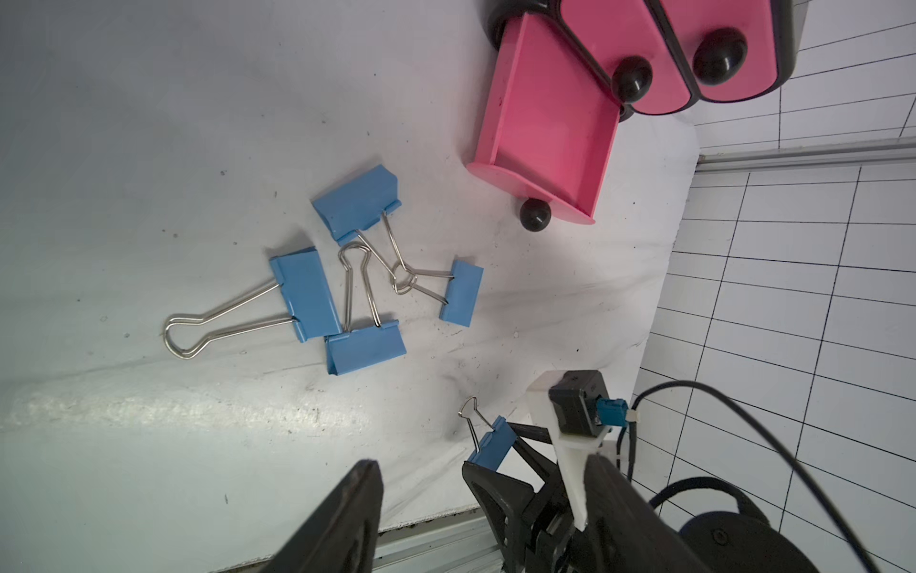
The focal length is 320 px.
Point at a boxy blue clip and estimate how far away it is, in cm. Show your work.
Location: (351, 207)
Opposite edges: (326, 224), (397, 184)
Size in the image = √((397 - 326)² + (224 - 184)²) = 81 px
Actual size ≈ 5.1 cm
Depth = focal length · actual size / size in the image = 320 · 5.1 / 81 = 20.1 cm
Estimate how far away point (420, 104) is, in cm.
23.4
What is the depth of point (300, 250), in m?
0.196
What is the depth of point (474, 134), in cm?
27.3
